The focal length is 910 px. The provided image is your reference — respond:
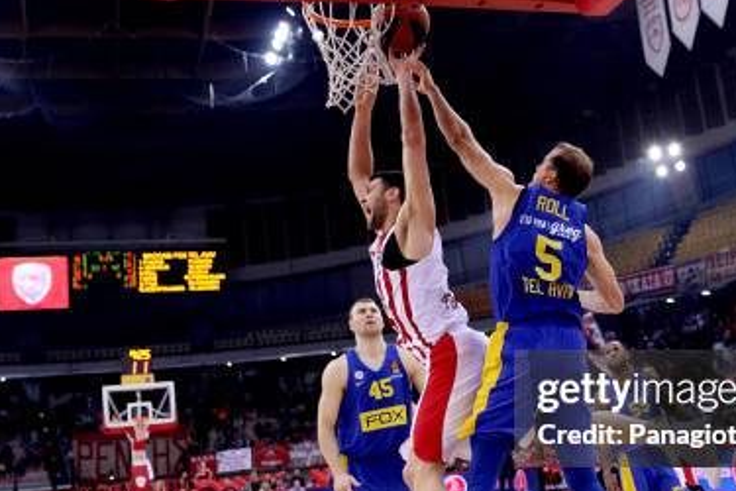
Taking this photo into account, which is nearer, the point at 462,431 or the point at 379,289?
the point at 462,431

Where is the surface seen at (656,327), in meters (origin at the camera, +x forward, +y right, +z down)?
(24.61, 7.93, 2.24)

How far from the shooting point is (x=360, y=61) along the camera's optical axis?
5.97 meters

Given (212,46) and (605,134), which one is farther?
(605,134)

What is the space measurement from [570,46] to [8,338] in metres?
21.6

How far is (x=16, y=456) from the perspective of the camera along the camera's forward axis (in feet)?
102

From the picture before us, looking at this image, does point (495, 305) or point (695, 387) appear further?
point (695, 387)

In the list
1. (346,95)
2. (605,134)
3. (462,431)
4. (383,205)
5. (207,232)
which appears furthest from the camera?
(207,232)

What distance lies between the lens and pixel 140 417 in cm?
2126

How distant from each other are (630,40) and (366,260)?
13.6m

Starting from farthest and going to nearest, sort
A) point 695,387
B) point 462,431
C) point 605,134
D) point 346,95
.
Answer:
point 605,134
point 695,387
point 346,95
point 462,431

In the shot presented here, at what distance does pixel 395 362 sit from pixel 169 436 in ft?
95.0

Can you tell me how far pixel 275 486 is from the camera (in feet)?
83.2

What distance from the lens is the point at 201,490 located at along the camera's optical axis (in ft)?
87.5

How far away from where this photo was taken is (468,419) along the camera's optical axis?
12.9ft

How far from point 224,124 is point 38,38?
7076mm

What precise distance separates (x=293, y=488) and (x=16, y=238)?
48.9 ft

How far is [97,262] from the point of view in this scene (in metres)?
26.4

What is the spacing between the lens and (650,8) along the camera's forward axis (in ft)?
59.5

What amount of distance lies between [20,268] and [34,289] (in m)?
0.75

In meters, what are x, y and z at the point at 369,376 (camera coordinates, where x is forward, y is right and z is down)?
(5.43, 0.01, 0.78)

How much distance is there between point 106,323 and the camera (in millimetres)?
33514

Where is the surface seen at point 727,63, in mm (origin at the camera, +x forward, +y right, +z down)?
(24640, 9821, -4961)
